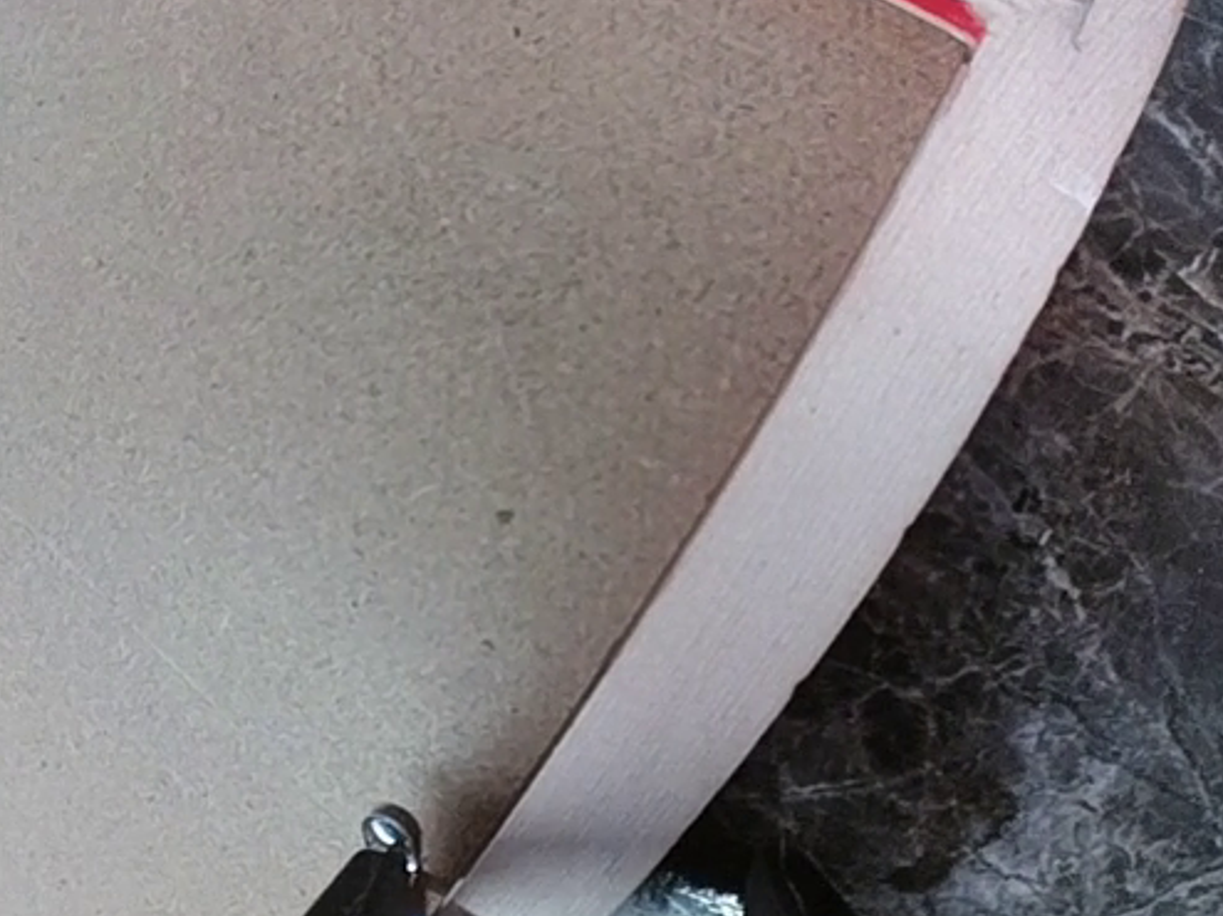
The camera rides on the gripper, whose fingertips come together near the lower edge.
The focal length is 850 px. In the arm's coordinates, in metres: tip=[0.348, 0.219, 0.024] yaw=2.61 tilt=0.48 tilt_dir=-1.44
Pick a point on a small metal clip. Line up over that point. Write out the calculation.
Small metal clip: at (392, 828)
Going straight down, the gripper lands at: (580, 890)
Offset right in the image ≈ -0.026 m
Offset up in the image ≈ 0.003 m
Image right, in the arm's axes = (cos(yaw), sin(yaw)) = (cos(2.61), sin(2.61)) = (-0.862, 0.507)
Image up, in the arm's axes = (-sin(yaw), cos(yaw)) = (-0.507, -0.862)
Move = offset right * image right + offset up * image up = -0.026 * (-0.862, 0.507) + 0.003 * (-0.507, -0.862) = (0.021, -0.016) m
Goal = tip + move = (0.348, 0.219) + (0.021, -0.016) = (0.369, 0.203) m
Distance to move = sqrt(0.021^2 + (-0.016)^2) = 0.026 m
Already lined up (within 0.02 m)? 0.026 >= 0.02, so no
